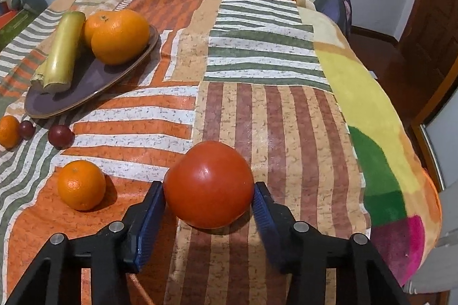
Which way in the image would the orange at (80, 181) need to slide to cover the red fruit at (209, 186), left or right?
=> right
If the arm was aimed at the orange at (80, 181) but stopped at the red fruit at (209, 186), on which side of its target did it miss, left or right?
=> right
